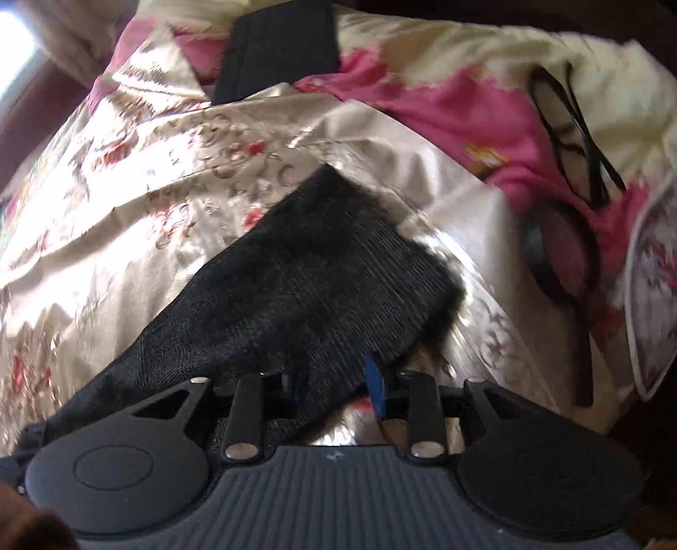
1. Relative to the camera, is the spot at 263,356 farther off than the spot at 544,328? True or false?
true
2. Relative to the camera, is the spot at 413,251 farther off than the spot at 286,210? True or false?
false
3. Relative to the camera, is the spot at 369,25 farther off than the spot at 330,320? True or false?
true
